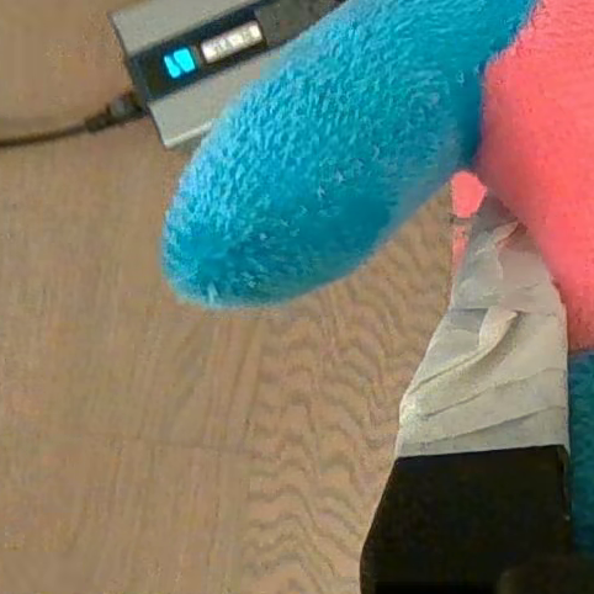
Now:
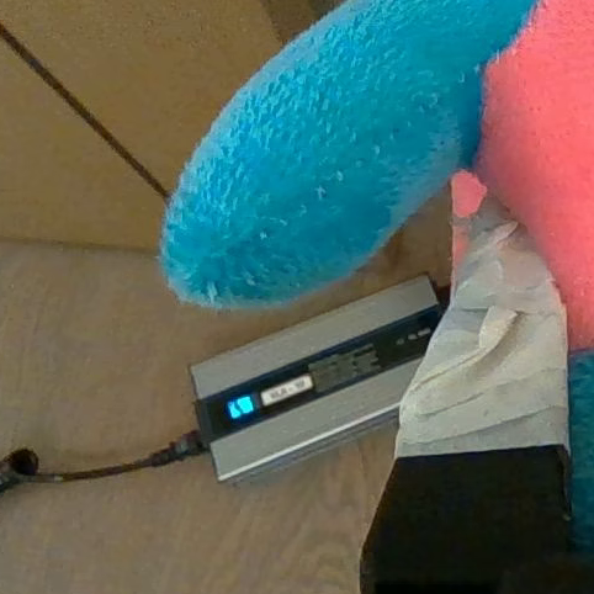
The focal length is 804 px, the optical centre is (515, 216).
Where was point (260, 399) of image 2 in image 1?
[201, 54]
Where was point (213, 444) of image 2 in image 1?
[153, 106]
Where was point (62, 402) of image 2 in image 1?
out of view
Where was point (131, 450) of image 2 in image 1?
[63, 113]
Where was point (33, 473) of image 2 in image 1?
out of view
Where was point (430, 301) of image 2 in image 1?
out of view
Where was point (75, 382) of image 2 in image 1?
out of view
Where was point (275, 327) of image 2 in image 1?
out of view
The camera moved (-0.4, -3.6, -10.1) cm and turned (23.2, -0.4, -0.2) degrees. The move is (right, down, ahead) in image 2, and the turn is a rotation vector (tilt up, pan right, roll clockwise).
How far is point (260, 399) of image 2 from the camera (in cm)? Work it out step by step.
In image 1: (201, 54)
Lens distortion: small
Without the rotation = (201, 54) rotated by (-23.2, 0.4, 0.2) degrees = (207, 383)
Disparity in x = 207 - 260 = -53 px
Pixels from centre = 207 - 515 = -308 px
Depth = (focal length * move right - pixels from centre * move ahead) / disparity = (804 * (-0.4) - (-308) * (-10.1)) / (-53) = (-321.6 - 3110.8) / (-53) = -3432.4 / (-53) = 64.8 cm
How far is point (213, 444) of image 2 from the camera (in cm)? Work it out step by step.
In image 1: (153, 106)
Lens distortion: small
Without the rotation = (153, 106) rotated by (-23.2, 0.4, 0.2) degrees = (150, 436)
Disparity in x = 150 - 213 = -63 px
Pixels from centre = 150 - 515 = -365 px
Depth = (focal length * move right - pixels from centre * move ahead) / disparity = (804 * (-0.4) - (-365) * (-10.1)) / (-63) = (-321.6 - 3686.5) / (-63) = -4008.1 / (-63) = 63.6 cm
